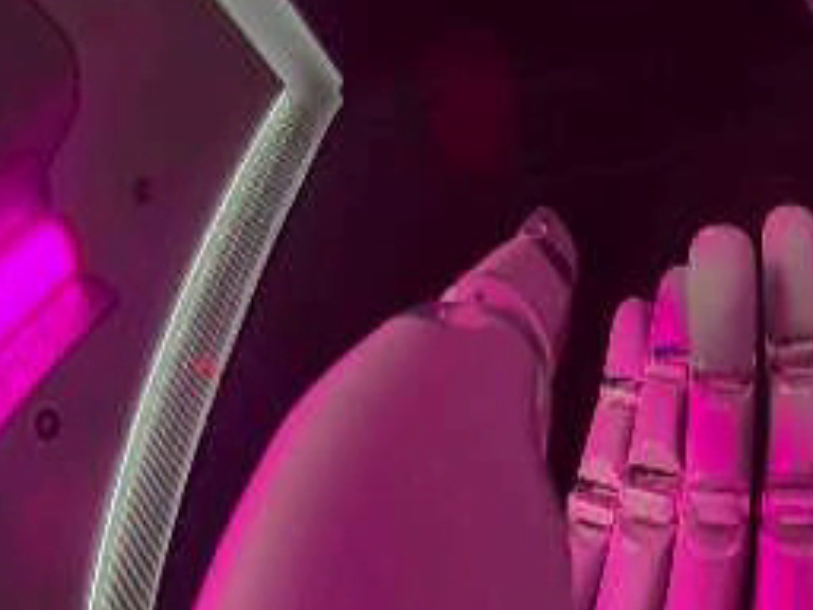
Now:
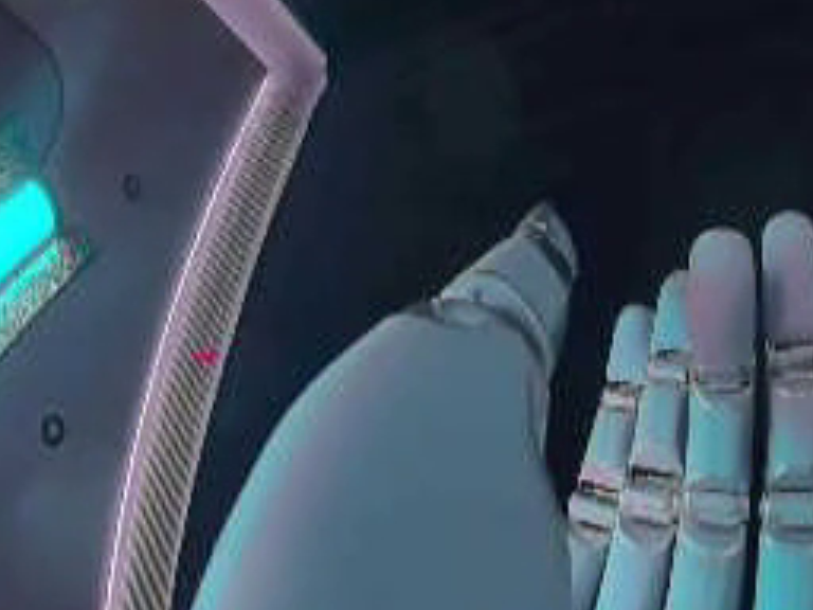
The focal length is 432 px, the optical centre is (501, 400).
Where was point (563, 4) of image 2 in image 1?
[580, 55]
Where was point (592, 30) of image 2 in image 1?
[607, 85]
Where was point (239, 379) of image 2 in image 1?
[237, 392]
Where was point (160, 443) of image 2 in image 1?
[154, 447]
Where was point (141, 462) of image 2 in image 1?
[133, 465]
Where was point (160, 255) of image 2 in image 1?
[165, 260]
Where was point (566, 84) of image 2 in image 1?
[579, 139]
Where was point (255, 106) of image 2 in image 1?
[269, 119]
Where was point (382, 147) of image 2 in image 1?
[393, 178]
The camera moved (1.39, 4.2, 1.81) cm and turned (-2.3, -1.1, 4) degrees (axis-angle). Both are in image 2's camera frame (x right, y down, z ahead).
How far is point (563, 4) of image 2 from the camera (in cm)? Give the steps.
Same point in image 1: (580, 55)
Lens distortion: too large to triangulate
Depth by eye ≈ 91.8 cm
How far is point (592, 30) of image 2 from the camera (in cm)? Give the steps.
Same point in image 1: (607, 85)
Lens distortion: too large to triangulate
Depth by eye ≈ 84.6 cm
